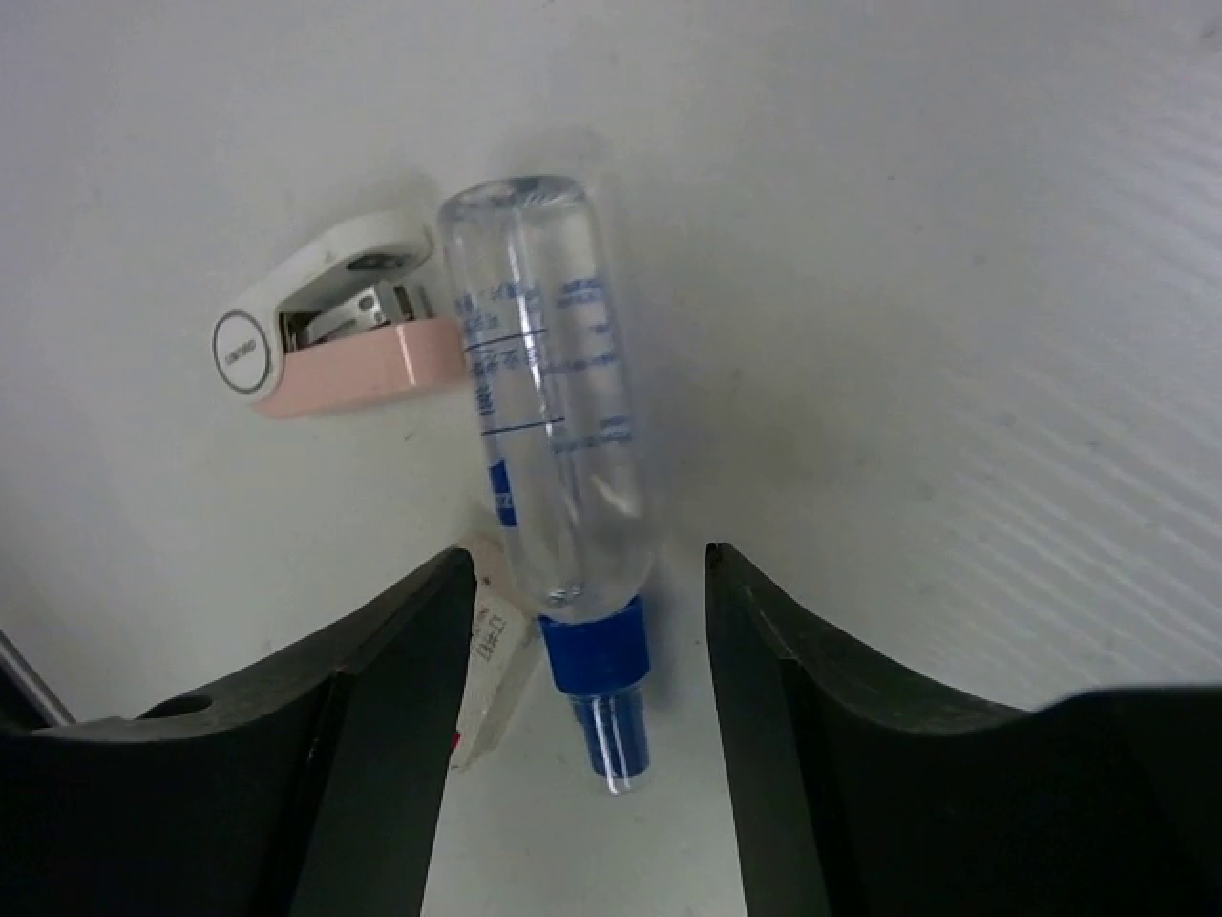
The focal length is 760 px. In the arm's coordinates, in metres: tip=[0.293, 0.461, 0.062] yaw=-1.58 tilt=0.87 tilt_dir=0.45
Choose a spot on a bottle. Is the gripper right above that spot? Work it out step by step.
Bottle: pixel (520, 237)
Where the gripper would land: (621, 546)
Error right in the image ≈ -0.018 m
Error up in the image ≈ 0.064 m
Image right, in the arm's axes = (cos(yaw), sin(yaw)) = (cos(-1.58), sin(-1.58)) = (-0.009, -1.000)
Image up, in the arm's axes = (-sin(yaw), cos(yaw)) = (1.000, -0.009)
Move = error right × image right + error up × image up = -0.018 × (-0.009, -1.000) + 0.064 × (1.000, -0.009) = (0.064, 0.017) m
Goal = tip + move = (0.293, 0.461) + (0.064, 0.017) = (0.357, 0.478) m
Distance to move = √(0.064² + 0.017²) = 0.066 m
Lined up (within 0.02 m)? 0.066 ≥ 0.02, so no
